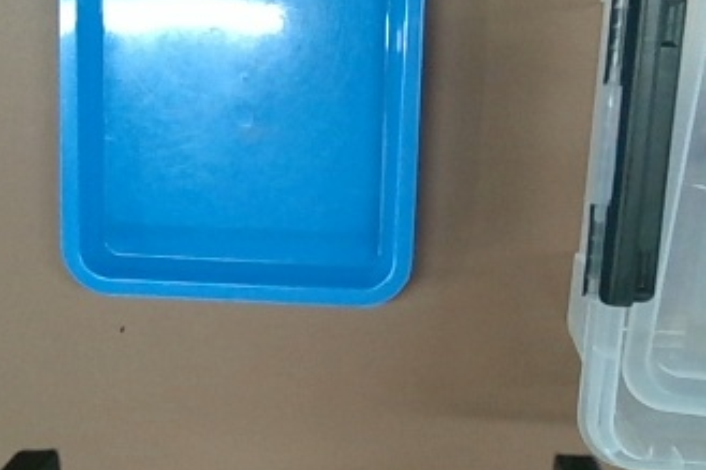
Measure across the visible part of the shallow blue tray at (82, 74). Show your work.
True size ~ 26.6 cm
Opposite edges: (60, 67), (423, 76)
Size in pixels = sqrt((423 - 60)**2 + (76 - 67)**2) = 363 px
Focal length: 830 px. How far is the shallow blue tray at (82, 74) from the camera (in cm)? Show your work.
Depth = focal length * true size / size in pixels = 830 * 26.6 / 363 = 60.8 cm
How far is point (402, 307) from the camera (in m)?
0.654
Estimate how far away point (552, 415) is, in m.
0.663
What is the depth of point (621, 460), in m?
0.484
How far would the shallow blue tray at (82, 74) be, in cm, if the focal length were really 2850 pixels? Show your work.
Depth = focal length * true size / size in pixels = 2850 * 26.6 / 363 = 208.8 cm
